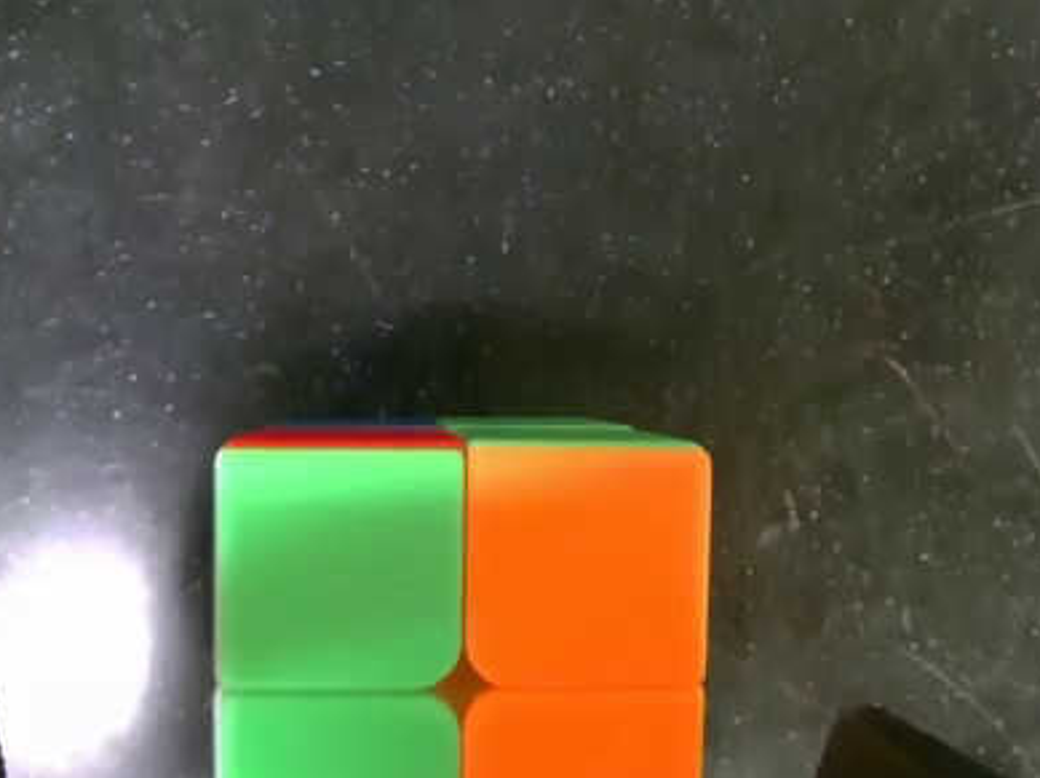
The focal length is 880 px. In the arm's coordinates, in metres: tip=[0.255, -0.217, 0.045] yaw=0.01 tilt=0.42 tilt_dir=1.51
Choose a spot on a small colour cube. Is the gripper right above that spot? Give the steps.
Small colour cube: at (463, 664)
Where the gripper would land: (412, 713)
Gap right in the image ≈ 0.005 m
Gap up in the image ≈ 0.009 m
Image right, in the arm's axes = (cos(yaw), sin(yaw)) = (cos(0.01), sin(0.01)) = (1.000, 0.010)
Image up, in the arm's axes = (-sin(yaw), cos(yaw)) = (-0.010, 1.000)
Move = gap right · image right + gap up · image up = 0.005 · (1.000, 0.010) + 0.009 · (-0.010, 1.000) = (0.005, 0.009) m
Target = tip + move = (0.255, -0.217) + (0.005, 0.009) = (0.260, -0.208) m
Distance to move = √(0.005² + 0.009²) = 0.010 m
Lined up (within 0.02 m)? 0.010 < 0.02, so yes
